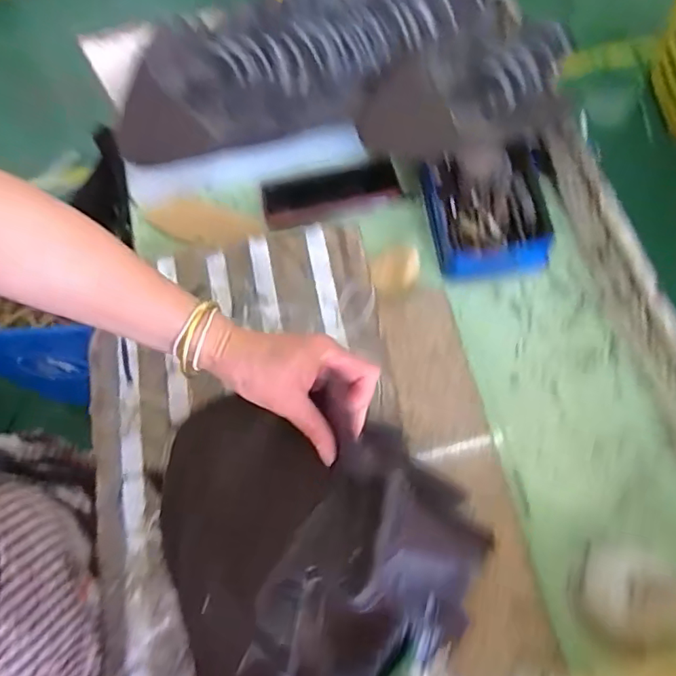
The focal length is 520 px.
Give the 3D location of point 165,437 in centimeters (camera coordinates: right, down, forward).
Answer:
(-17.2, 10.1, 52.3)

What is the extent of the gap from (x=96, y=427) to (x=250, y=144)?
37.4 centimetres

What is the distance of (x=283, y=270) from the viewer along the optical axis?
592 millimetres

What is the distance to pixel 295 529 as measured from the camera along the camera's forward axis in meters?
0.350

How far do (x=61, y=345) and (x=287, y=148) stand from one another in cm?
66.5

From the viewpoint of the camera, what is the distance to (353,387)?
35.7 centimetres

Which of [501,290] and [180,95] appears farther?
[180,95]

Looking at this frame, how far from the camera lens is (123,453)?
0.517 meters

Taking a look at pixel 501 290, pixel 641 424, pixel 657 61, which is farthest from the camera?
pixel 657 61

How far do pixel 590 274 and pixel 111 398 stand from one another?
537mm

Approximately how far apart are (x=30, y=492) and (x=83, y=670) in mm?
149

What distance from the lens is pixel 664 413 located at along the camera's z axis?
50.8 centimetres

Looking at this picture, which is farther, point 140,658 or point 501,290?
point 501,290

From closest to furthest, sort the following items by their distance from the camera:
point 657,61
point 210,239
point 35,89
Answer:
point 210,239
point 657,61
point 35,89

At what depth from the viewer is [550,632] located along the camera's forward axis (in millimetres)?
418

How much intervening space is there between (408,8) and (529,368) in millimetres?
487

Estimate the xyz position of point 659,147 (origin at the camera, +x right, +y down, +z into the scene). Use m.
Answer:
(0.991, -0.582, 1.610)

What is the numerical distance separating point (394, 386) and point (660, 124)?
1600 mm

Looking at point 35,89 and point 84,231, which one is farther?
point 35,89

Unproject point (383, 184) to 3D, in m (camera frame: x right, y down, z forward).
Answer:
(0.059, -0.193, 0.677)

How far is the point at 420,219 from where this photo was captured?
653mm

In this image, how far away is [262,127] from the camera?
0.652 metres

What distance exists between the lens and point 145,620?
0.447 metres
